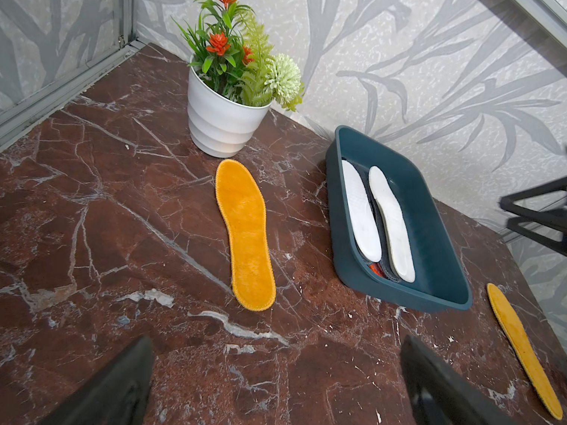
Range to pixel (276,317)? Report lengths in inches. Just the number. 12.7
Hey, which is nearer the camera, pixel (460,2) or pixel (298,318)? pixel (298,318)
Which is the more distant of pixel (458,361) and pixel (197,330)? pixel (458,361)
